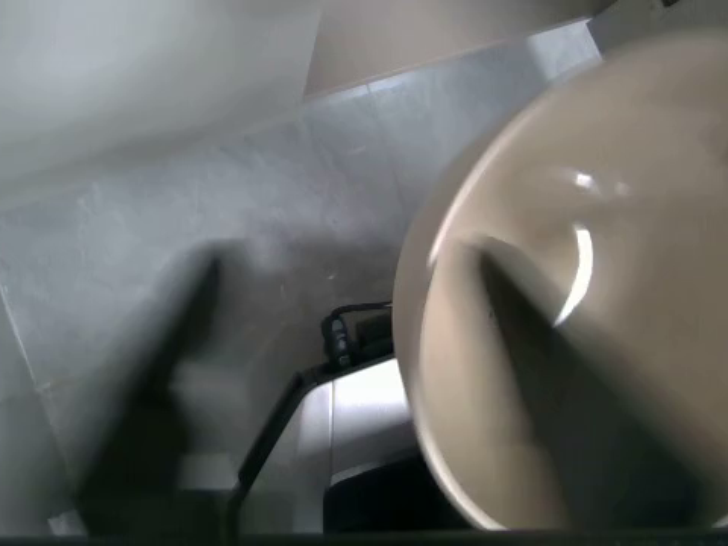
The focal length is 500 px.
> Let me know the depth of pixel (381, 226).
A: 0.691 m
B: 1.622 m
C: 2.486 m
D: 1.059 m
A: 0.691 m
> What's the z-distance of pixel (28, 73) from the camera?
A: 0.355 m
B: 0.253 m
B: 0.253 m
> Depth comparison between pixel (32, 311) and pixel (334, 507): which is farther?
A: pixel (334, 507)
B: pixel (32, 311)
B: pixel (32, 311)
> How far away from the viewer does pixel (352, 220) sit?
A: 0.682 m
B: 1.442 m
A: 0.682 m
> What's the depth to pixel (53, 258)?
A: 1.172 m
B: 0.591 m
B: 0.591 m
